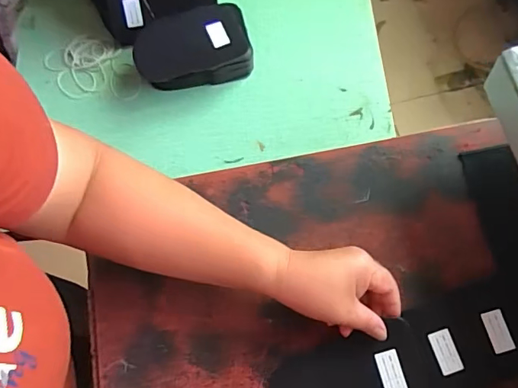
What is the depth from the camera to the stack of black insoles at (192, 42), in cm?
65.0
